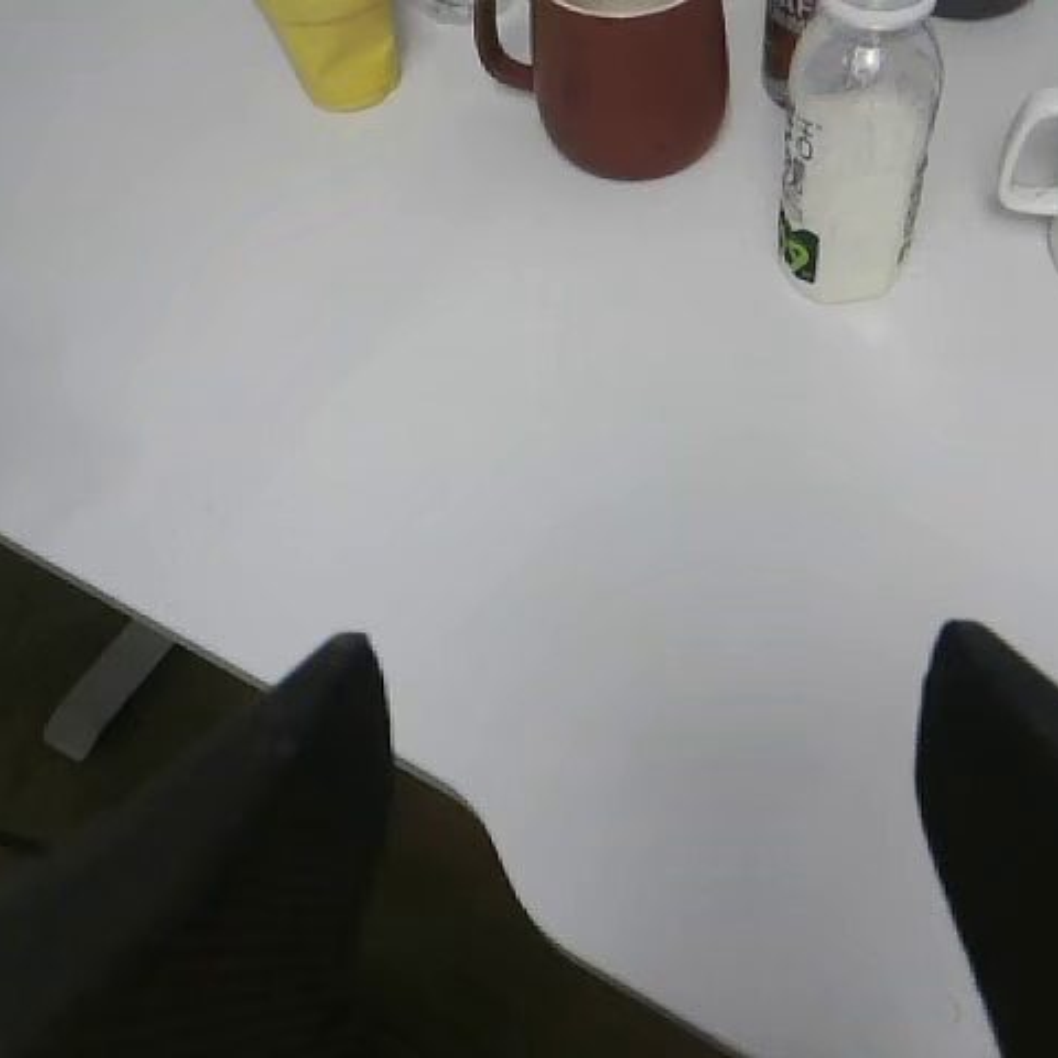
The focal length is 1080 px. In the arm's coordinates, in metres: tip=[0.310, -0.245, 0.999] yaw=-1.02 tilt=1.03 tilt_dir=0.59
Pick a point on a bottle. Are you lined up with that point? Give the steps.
Bottle: at (869, 76)
Going straight down, the gripper lands at: (709, 1029)
Gap right in the picture ≈ 0.072 m
Gap up in the picture ≈ 0.285 m
Picture right, in the arm's axes = (cos(yaw), sin(yaw)) = (cos(-1.02), sin(-1.02)) = (0.523, -0.852)
Picture up, in the arm's axes = (-sin(yaw), cos(yaw)) = (0.852, 0.523)
Move = gap right · picture right + gap up · picture up = 0.072 · (0.523, -0.852) + 0.285 · (0.852, 0.523) = (0.280, 0.088) m
New position = tip + move = (0.310, -0.245) + (0.280, 0.088) = (0.590, -0.157) m
Distance to move = √(0.280² + 0.088²) = 0.294 m
Lined up (within 0.02 m)? 0.294 ≥ 0.02, so no
